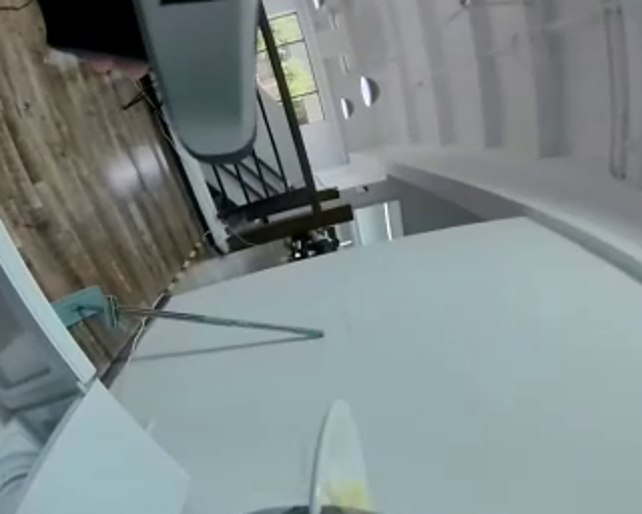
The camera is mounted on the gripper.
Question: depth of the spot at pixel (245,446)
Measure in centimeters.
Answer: Approximately 56.7 centimeters.

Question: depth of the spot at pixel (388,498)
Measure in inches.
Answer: The depth is 15.4 inches.

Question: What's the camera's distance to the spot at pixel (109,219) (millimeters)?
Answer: I'd estimate 1500 millimeters.

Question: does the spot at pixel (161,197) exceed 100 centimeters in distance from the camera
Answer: Yes

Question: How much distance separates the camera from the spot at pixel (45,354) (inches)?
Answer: Depth: 12.0 inches.

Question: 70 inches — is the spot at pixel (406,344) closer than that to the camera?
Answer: Yes

